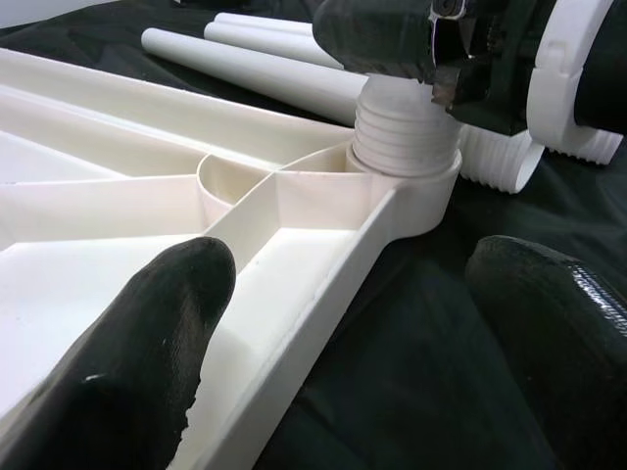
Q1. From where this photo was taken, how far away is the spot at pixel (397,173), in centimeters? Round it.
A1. It's 16 centimeters away.

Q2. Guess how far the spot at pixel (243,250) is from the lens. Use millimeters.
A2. The camera is 156 millimeters from the spot at pixel (243,250).

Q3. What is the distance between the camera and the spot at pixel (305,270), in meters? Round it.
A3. Approximately 0.16 meters.

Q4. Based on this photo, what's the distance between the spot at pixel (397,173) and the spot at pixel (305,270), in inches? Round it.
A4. Just about 2 inches.

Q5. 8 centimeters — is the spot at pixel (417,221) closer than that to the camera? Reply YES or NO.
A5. NO

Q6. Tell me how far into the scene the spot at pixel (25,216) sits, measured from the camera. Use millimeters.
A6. Roughly 167 millimeters from the viewpoint.

